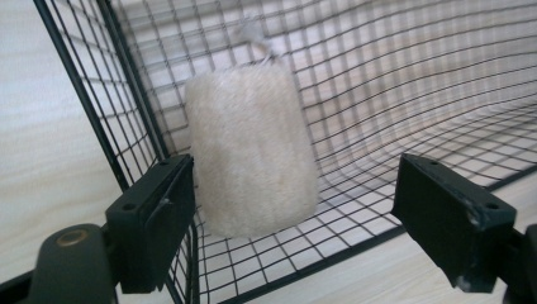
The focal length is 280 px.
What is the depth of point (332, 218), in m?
0.214
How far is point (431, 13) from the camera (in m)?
0.206
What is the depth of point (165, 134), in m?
0.169
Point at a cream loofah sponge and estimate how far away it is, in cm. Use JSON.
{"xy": [253, 148], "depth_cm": 12.3}
